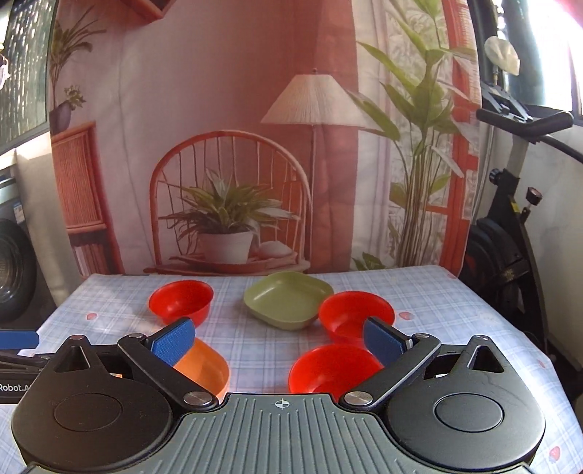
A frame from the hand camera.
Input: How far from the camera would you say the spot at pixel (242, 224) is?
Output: 67.8 centimetres.
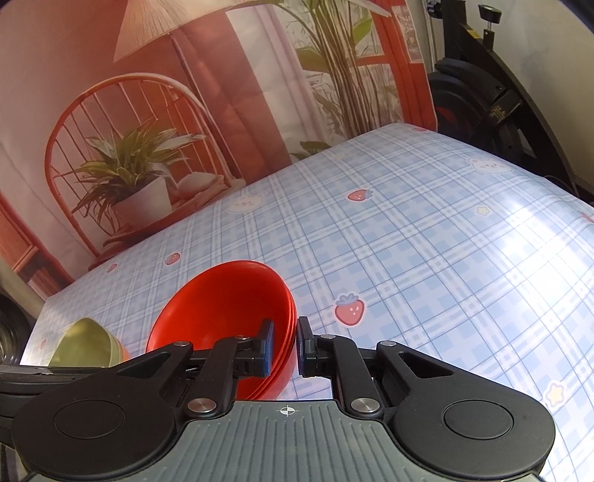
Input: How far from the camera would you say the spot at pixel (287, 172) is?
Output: 44.6 centimetres.
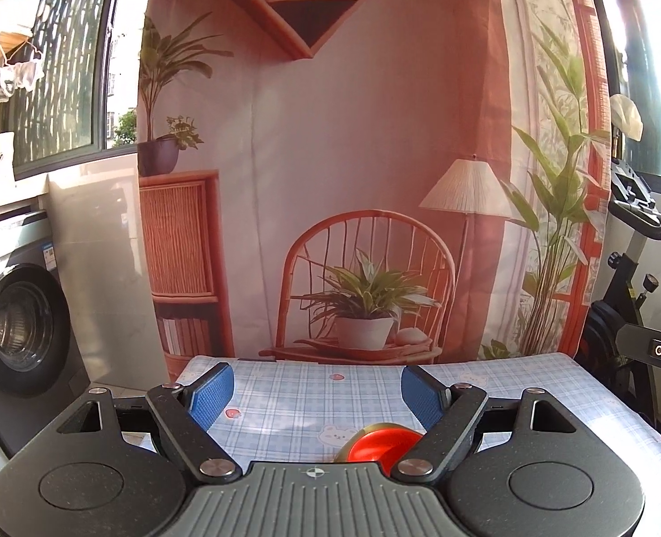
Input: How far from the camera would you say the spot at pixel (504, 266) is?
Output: 77.0 centimetres.
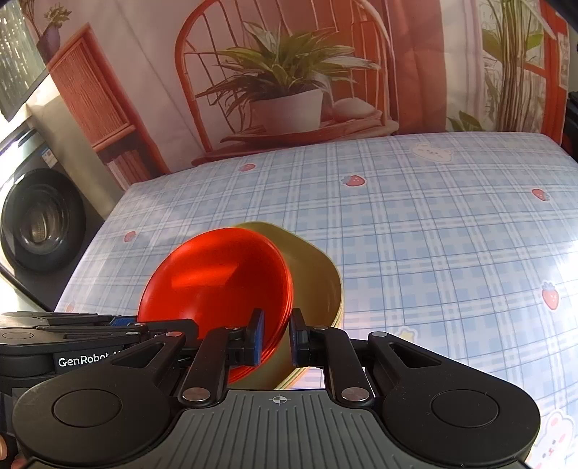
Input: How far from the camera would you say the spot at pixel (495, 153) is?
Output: 29.3 centimetres.
